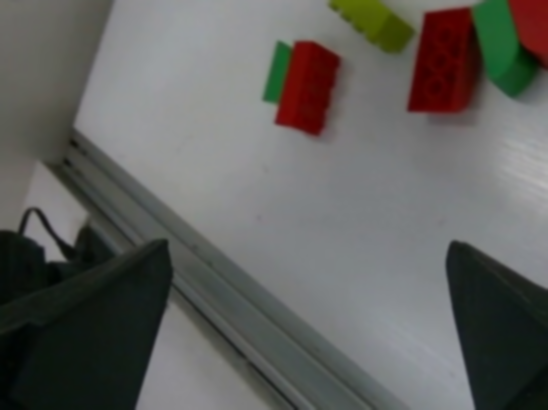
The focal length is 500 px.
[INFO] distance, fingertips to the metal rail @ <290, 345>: 239 millimeters.
